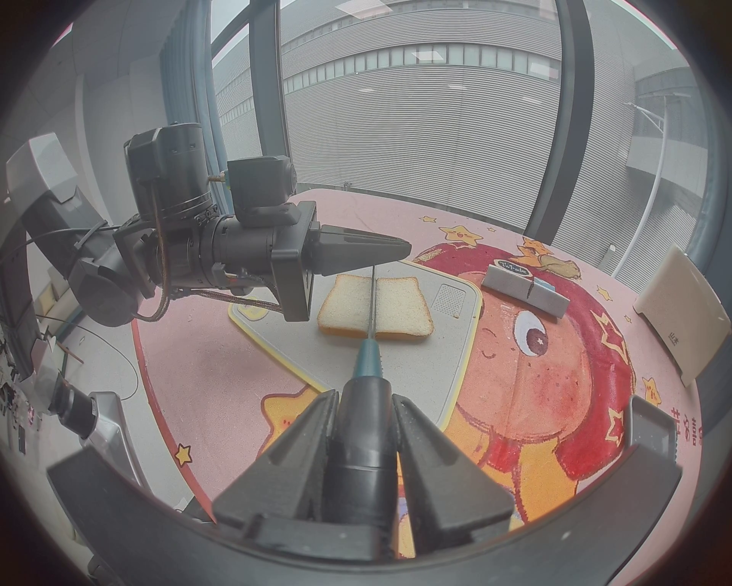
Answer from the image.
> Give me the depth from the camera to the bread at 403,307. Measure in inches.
Roughly 7.4 in.
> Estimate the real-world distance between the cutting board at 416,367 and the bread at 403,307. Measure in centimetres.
Best guess: 5.9 cm.
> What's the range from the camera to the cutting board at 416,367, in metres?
That's 0.156 m.
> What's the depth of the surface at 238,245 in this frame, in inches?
It's about 4.4 in away.
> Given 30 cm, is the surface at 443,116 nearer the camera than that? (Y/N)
N
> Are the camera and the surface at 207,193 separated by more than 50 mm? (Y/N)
Y
